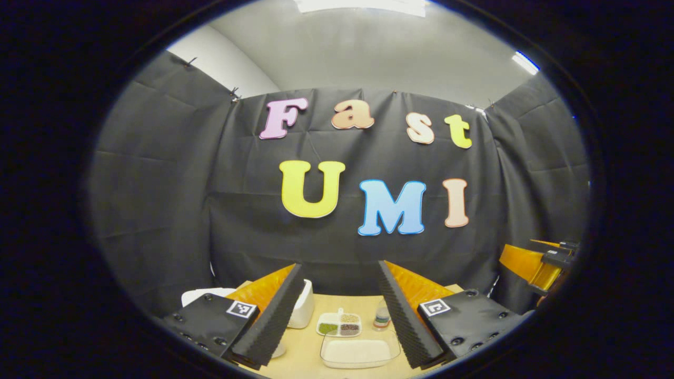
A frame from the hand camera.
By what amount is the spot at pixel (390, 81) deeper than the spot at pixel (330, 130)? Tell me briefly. By about 803 mm.
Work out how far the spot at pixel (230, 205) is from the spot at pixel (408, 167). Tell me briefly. ~1040 mm
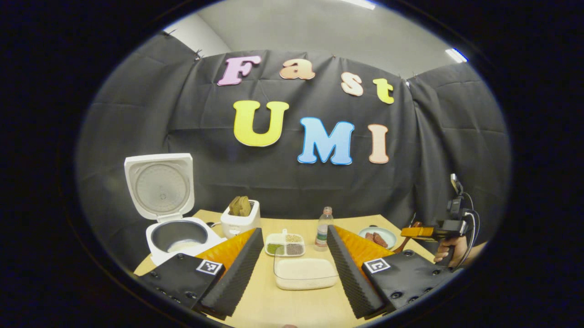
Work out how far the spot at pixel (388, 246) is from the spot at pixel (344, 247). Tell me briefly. ~663 mm
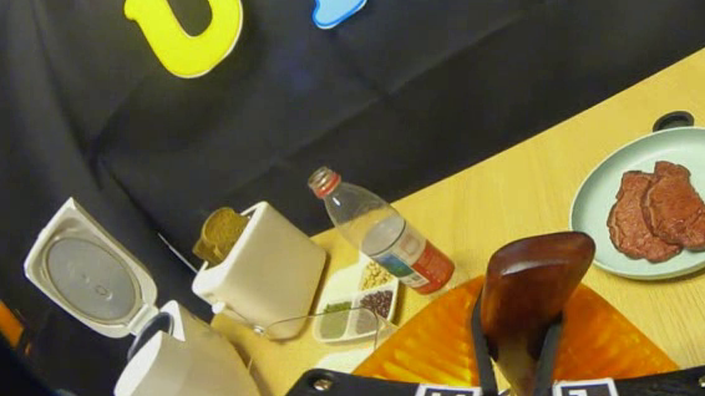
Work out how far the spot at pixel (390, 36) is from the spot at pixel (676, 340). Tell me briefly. ~631 mm
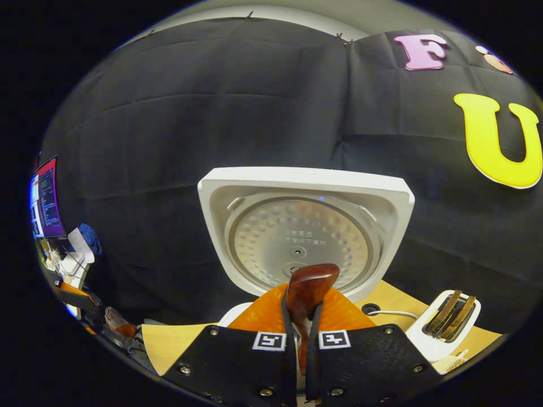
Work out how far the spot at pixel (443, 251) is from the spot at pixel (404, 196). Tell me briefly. ~444 mm
